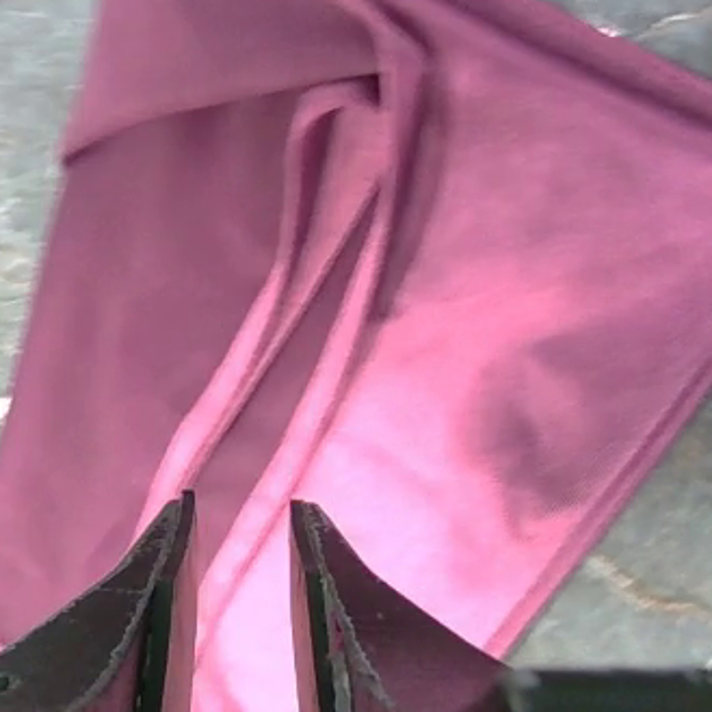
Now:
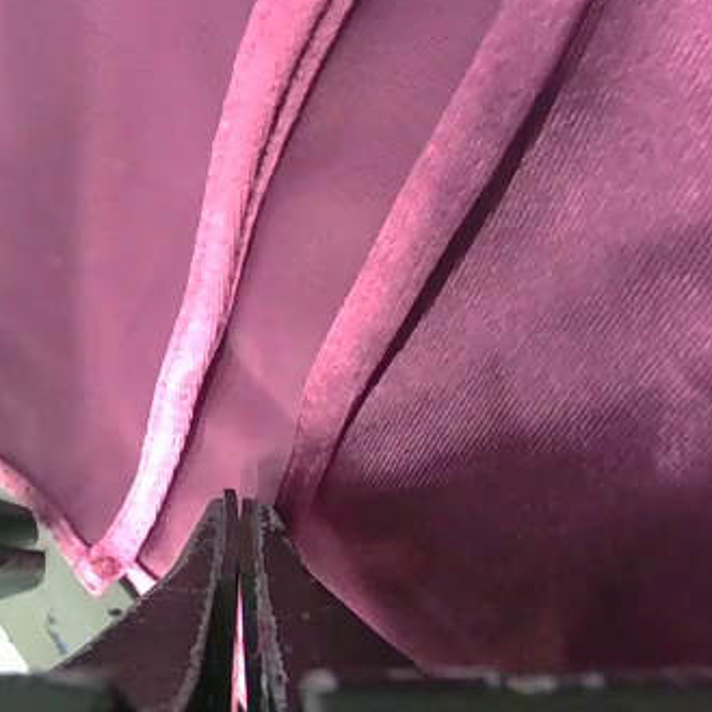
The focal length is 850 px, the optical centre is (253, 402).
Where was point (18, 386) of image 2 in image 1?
[6, 586]
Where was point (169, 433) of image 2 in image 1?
hidden
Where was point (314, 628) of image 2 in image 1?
on the gripper
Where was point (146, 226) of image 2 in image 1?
[109, 499]
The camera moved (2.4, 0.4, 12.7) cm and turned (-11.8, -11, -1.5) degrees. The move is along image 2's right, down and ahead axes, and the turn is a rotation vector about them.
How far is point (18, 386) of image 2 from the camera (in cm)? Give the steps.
Same point in image 1: (6, 586)
Lens distortion: small
Without the rotation = (6, 586) rotated by (11.8, 11, 1.5) degrees = (177, 400)
Parallax in x = 177 - 18 = 159 px
Pixels from centre = 177 - 253 = -76 px
Depth = (focal length * move right - pixels from centre * move ahead) / parallax = (850 * 2.4 - (-76) * 12.7) / 159 = (2040 - (-965.2)) / 159 = 3005.2 / 159 = 18.9 cm
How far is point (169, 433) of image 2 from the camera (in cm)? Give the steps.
Same point in image 1: hidden, so can't triangulate
Depth by eye: about 15.1 cm
